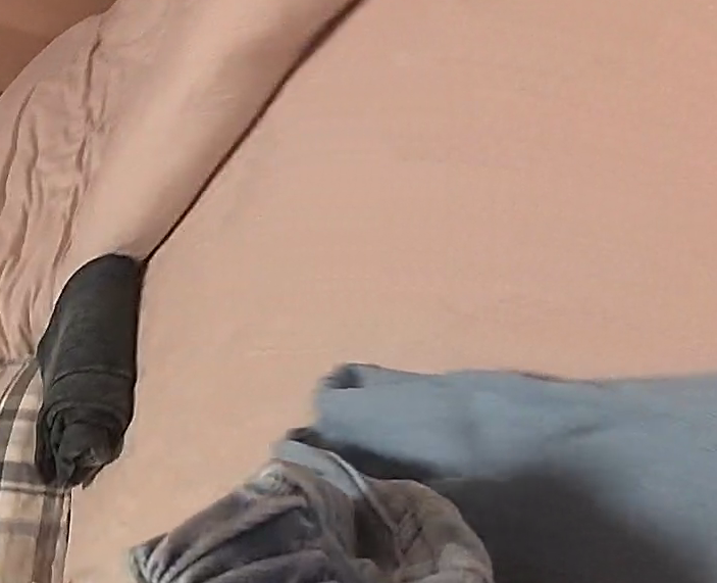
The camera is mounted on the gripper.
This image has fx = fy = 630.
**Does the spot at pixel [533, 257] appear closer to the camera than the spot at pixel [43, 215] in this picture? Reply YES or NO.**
YES

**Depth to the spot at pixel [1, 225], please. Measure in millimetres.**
936mm.

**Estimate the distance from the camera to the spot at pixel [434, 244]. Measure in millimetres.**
I'd say 267mm.

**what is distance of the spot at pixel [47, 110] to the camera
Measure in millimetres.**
The spot at pixel [47, 110] sits about 1016mm away.

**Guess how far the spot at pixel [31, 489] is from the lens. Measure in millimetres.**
Approximately 725mm.

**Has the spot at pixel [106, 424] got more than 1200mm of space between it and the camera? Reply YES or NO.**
NO

